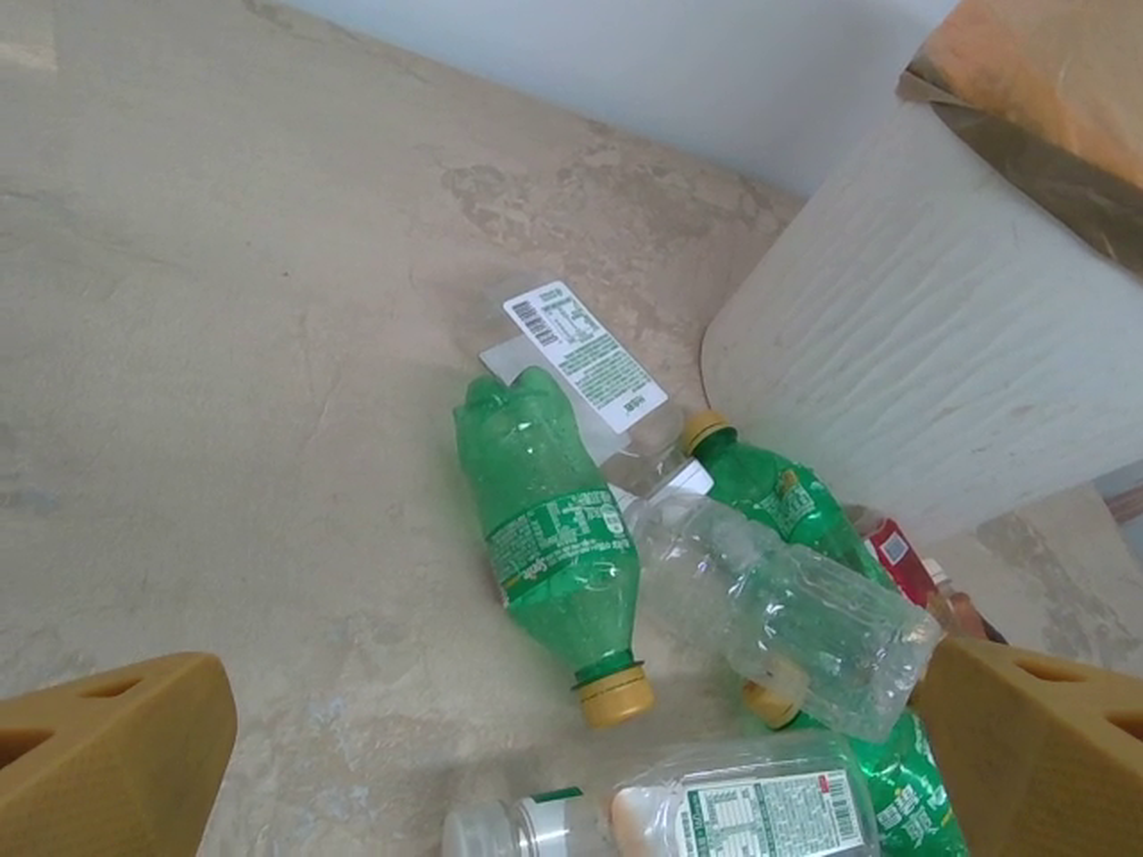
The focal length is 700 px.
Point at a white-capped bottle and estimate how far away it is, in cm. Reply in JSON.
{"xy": [697, 813], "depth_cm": 24.5}
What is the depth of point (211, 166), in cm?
38.1
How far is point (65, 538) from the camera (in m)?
0.253
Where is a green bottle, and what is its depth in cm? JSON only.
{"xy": [554, 538], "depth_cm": 28.4}
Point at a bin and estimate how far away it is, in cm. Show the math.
Location: (893, 340)
Endpoints: (785, 229), (1088, 479)
Size in pixels = √((1088 - 785)² + (479 - 229)²) = 393 px
Real size ≈ 21.4 cm
Distance from the camera = focal length × real size / size in pixels = 700 × 21.4 / 393 = 38.1 cm
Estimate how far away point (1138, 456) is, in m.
0.349
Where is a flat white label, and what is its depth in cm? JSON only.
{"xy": [581, 349], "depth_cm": 37.7}
